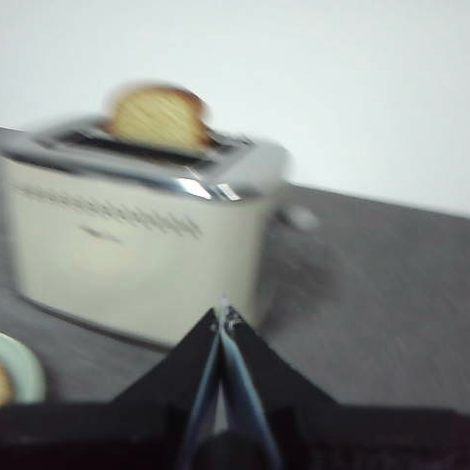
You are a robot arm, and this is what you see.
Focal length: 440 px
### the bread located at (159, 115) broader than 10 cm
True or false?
False

